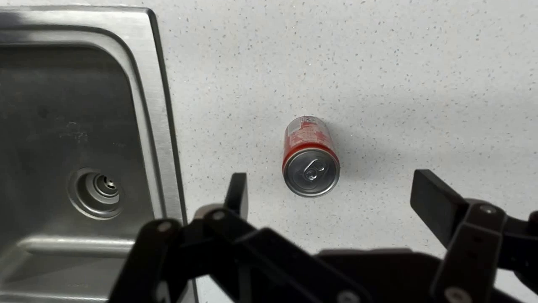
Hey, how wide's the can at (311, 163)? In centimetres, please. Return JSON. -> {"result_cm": 5.3}
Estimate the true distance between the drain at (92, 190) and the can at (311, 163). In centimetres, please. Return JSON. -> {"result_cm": 52.0}
